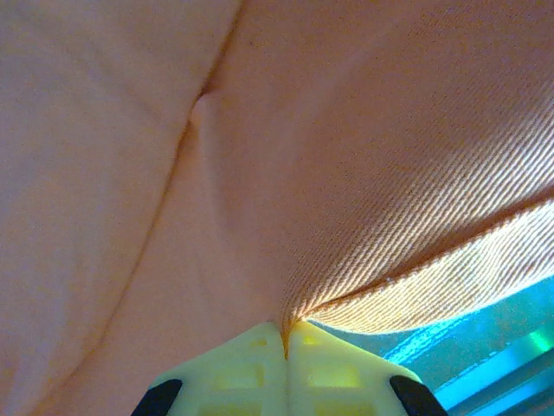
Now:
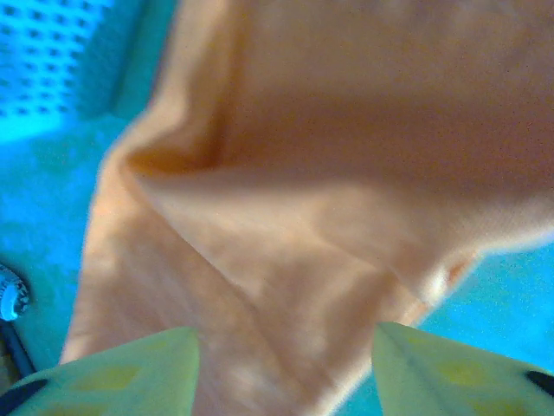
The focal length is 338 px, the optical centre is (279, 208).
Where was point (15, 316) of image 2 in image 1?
out of view
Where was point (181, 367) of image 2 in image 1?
on the gripper
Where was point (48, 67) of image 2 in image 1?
out of view
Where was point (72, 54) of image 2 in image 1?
out of view
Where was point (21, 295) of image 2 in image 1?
out of view
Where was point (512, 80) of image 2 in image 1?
out of view
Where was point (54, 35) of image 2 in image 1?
out of view
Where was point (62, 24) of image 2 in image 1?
out of view
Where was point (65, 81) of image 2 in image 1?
out of view
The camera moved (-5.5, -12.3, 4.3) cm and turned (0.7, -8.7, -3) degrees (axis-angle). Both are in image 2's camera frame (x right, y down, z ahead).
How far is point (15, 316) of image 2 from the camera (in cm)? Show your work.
Match in image 1: out of view, so can't triangulate
Estimated depth ≈ 45.4 cm
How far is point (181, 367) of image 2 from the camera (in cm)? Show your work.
Match in image 1: it moves with the camera, so can't triangulate
Estimated depth ≈ 7.8 cm
